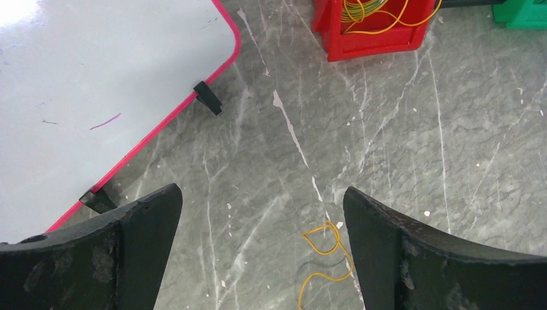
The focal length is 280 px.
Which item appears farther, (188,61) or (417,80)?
(417,80)

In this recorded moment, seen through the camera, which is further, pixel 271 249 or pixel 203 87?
pixel 271 249

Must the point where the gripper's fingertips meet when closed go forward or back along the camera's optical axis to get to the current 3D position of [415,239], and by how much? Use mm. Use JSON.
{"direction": "back", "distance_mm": 73}

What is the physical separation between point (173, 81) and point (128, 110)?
5.0cm

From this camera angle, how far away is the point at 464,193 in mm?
348

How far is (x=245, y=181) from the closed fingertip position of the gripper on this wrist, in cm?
17.1

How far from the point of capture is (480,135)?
0.36 meters

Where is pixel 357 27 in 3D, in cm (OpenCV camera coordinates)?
(10.5, -16.1, 34.6)

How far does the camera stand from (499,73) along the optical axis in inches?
15.01

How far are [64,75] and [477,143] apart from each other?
1.515 ft

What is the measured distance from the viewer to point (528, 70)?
0.39 metres

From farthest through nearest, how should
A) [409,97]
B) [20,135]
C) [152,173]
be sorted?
[409,97] > [152,173] > [20,135]

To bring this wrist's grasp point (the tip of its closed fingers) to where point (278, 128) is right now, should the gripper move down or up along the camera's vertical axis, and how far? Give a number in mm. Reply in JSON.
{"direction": "up", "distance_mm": 50}

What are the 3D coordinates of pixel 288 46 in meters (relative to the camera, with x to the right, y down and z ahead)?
(0.019, -0.139, 0.349)

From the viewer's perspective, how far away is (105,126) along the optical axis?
0.840 ft

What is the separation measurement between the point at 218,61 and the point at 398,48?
0.22 meters

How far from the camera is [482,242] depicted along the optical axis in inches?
13.42

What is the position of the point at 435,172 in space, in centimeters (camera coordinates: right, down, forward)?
(20.4, 2.0, 34.7)

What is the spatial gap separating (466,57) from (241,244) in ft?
1.27

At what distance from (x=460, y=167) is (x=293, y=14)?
291mm

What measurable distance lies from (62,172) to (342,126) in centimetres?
29.8

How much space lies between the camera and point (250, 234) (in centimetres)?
31.0

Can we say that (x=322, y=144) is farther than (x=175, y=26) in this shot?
Yes

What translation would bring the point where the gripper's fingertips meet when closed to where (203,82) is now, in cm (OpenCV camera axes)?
(-6.4, -9.2, 13.2)

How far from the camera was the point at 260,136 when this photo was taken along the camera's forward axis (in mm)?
328

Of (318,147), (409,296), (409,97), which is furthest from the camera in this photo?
(409,97)

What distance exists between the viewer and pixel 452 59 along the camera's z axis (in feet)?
1.23
